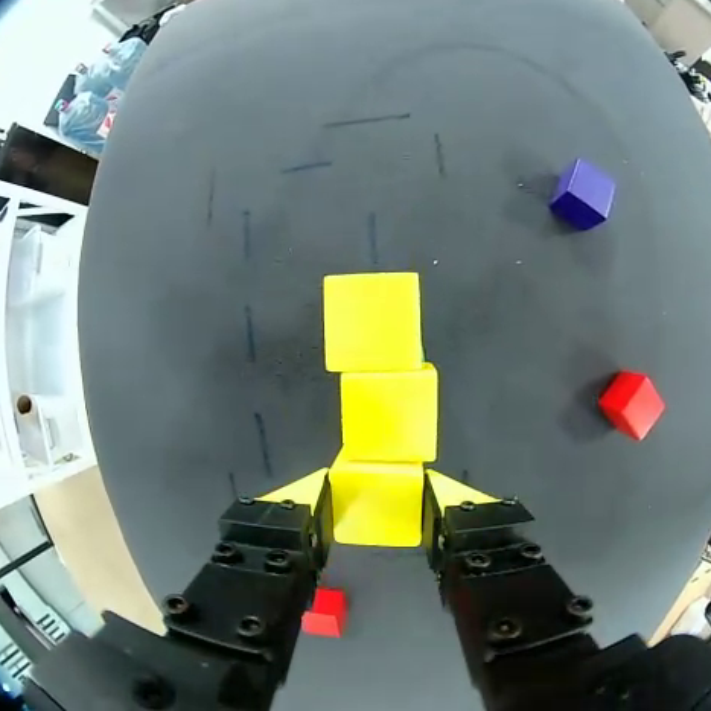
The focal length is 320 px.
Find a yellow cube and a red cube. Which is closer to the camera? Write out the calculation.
Yellow cube: at (372, 315), depth ≈ 9.4 cm
Red cube: at (629, 402), depth ≈ 14.3 cm
Comparison: 9.4 < 14.3
Closer: yellow cube
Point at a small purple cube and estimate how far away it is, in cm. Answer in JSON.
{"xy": [582, 200], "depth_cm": 13.9}
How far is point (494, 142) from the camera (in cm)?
17.0
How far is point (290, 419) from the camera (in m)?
0.195
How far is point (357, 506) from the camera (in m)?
0.094
